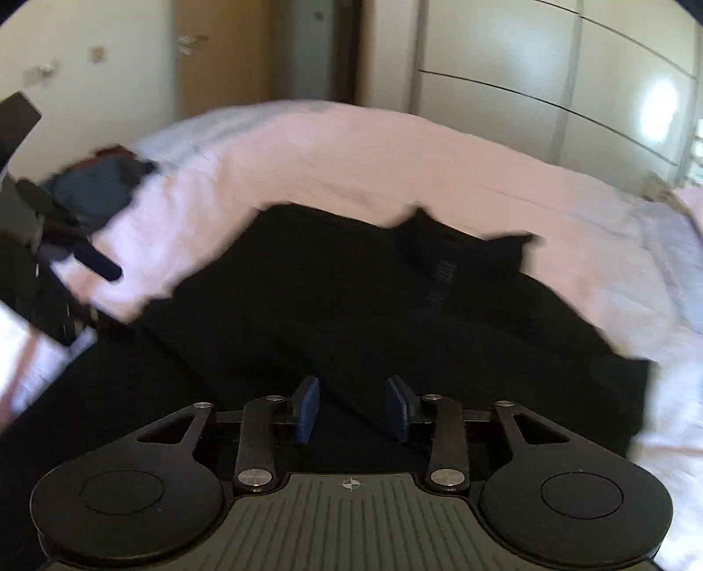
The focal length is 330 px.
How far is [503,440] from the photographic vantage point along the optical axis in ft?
0.230

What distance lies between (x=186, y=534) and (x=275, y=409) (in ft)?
0.171

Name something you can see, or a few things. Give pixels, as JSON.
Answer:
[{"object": "wooden door", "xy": [220, 57]}]

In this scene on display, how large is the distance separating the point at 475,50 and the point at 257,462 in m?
1.960

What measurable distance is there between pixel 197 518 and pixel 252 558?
0.042ft

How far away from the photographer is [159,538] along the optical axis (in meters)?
0.035

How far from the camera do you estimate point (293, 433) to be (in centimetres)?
8.5

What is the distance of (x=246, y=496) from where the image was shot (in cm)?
5.1

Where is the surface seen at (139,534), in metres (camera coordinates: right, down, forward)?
(-0.036, 0.037, 0.035)

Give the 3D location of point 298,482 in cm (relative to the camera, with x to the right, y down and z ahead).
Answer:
(-1.1, 3.4, 5.7)

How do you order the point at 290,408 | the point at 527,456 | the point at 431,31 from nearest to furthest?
the point at 527,456 < the point at 290,408 < the point at 431,31

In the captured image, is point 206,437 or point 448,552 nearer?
point 448,552

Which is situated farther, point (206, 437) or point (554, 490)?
point (206, 437)

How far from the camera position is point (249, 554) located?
0.038 metres

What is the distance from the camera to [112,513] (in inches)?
1.46

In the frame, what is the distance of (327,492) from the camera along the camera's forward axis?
0.054 metres

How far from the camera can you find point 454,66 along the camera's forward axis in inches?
54.02
